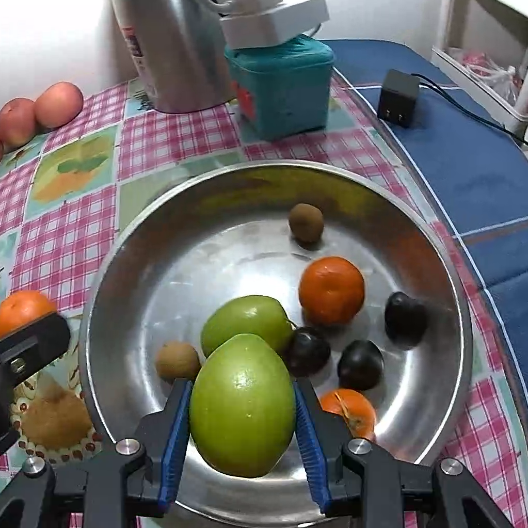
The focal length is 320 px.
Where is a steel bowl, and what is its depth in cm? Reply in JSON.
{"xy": [213, 241], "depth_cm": 22.8}
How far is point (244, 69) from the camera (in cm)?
19.9
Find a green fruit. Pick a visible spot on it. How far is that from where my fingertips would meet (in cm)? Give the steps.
Where the fingertips would meet: at (242, 393), depth ~ 12.9 cm
Green fruit: at (241, 406), depth ~ 9.1 cm
Ahead = object depth - fingertip depth = 9.1 - 12.9 = -3.8 cm
Right of the fingertips ~ 0.0 cm
Down from the fingertips ~ -0.7 cm
Total distance = sqrt(ahead**2 + right**2 + down**2) = sqrt((-3.8)**2 + 0.0**2 + (-0.7)**2) = 3.9 cm
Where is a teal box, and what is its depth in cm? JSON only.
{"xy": [282, 85], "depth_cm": 20.7}
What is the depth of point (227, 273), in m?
0.22
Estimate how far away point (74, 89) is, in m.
0.32
